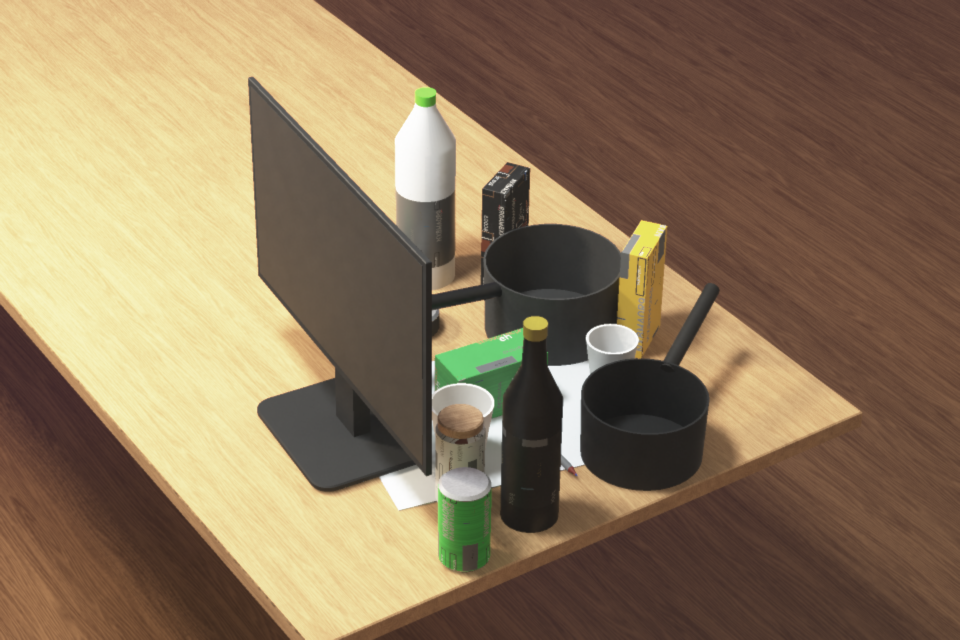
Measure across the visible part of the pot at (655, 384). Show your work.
True size ≈ 16.1 cm
Endpoints: (586, 378), (706, 389)
Size in pixels = sqrt((706 - 586)^2 + (389 - 378)^2) = 121 px
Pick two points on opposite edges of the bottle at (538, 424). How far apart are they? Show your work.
True size ≈ 7.5 cm
Endpoints: (502, 423), (562, 425)
Size in pixels = sqrt((562 - 502)^2 + (425 - 423)^2) = 60 px
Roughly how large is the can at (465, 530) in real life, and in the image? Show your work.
True size ≈ 13.3 cm
Endpoints: (465, 467), (465, 571)
Size in pixels = 571 - 467 = 104 px
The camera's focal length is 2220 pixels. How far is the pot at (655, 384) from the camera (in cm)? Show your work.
Depth = focal length * true size / size in pixels = 2220 * 16.1 / 121 = 295.4 cm
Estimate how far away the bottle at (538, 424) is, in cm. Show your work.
Depth = focal length * true size / size in pixels = 2220 * 7.5 / 60 = 277.5 cm
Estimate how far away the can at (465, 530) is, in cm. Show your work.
Depth = focal length * true size / size in pixels = 2220 * 13.3 / 104 = 283.9 cm
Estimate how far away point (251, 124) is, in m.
2.989
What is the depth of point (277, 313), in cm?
324.9
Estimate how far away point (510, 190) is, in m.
3.197
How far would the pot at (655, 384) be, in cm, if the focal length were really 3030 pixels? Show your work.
Depth = focal length * true size / size in pixels = 3030 * 16.1 / 121 = 403.2 cm
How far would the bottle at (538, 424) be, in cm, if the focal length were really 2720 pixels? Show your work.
Depth = focal length * true size / size in pixels = 2720 * 7.5 / 60 = 340.0 cm
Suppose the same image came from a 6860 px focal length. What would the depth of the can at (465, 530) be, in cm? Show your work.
Depth = focal length * true size / size in pixels = 6860 * 13.3 / 104 = 877.3 cm
